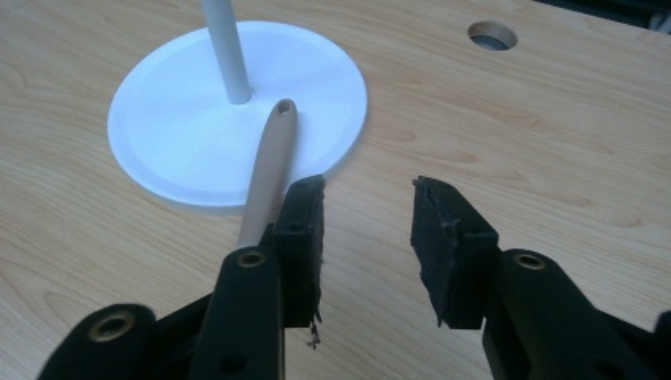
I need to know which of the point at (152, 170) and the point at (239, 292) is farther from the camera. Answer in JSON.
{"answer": "point at (152, 170)"}
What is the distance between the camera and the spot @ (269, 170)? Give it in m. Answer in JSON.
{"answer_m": 0.227}
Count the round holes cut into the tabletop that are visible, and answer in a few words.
One hole
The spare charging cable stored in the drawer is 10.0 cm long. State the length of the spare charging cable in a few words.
10.0 cm
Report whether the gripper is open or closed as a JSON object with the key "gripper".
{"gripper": "open"}
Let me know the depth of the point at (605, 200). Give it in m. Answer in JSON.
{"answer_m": 0.248}
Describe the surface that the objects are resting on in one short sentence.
The objects are on a light wood-grain tabletop.
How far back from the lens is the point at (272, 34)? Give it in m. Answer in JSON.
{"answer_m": 0.331}
